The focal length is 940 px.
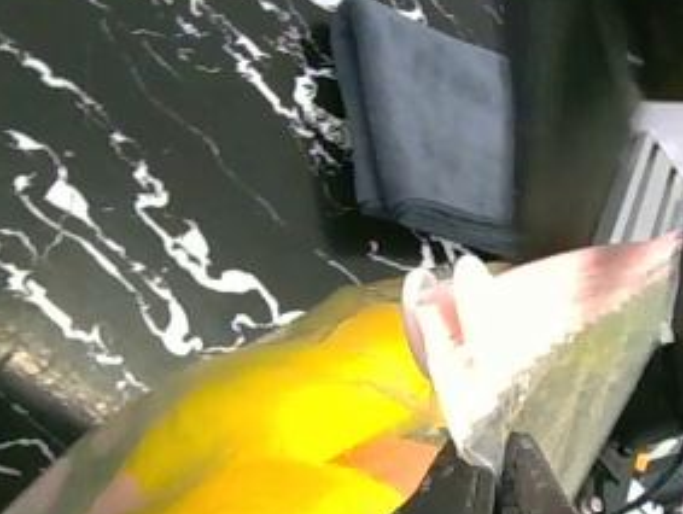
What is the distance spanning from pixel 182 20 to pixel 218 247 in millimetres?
130

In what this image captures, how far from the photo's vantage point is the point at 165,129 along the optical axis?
0.495 metres

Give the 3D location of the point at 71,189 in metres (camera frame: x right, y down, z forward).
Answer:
(-0.117, -0.029, 0.448)

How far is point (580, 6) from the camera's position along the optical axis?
20.1 cm

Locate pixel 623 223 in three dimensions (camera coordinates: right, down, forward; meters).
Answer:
(0.233, -0.029, 0.756)

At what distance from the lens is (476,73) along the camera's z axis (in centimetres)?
64.4

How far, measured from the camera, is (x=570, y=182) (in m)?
0.205

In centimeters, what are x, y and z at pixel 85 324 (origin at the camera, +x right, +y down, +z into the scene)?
(-10.7, 3.0, 42.6)

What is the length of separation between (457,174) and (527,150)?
40.0cm

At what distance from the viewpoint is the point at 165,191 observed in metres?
0.479

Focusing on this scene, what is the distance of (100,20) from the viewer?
495 mm

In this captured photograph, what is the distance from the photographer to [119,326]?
0.436 meters

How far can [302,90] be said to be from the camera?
57.0cm

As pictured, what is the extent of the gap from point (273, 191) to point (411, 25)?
160 millimetres

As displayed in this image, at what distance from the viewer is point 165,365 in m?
0.442
